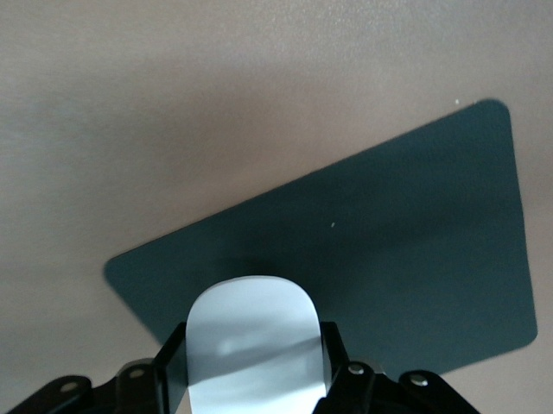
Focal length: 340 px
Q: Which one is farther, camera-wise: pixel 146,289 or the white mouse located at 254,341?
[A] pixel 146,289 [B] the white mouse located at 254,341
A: A
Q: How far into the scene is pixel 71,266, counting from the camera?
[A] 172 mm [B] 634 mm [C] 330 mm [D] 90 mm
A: A
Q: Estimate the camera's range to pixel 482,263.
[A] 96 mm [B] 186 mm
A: B
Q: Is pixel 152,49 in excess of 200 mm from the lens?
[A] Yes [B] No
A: B
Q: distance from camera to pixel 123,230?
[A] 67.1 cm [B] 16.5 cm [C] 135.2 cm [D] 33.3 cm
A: B
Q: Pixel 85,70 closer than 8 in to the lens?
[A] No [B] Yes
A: B
